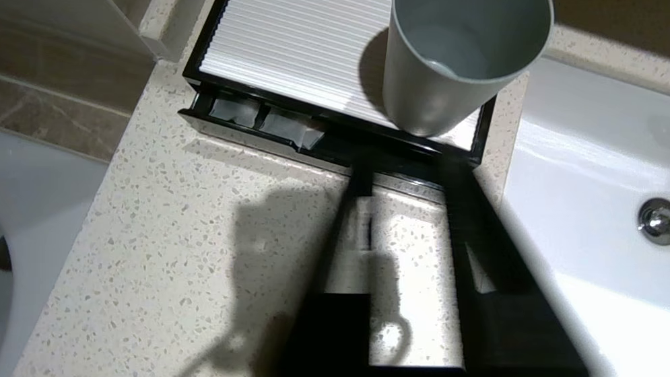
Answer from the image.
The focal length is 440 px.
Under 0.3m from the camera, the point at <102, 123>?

No

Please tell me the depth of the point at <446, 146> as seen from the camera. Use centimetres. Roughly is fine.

Approximately 29cm.

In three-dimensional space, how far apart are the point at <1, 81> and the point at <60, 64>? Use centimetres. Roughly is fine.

About 8cm apart.

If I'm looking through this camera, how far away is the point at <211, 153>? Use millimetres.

Depth: 367mm.

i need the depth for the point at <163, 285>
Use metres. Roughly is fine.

I'd estimate 0.35m.

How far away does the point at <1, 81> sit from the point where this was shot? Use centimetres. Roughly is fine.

Close to 65cm.

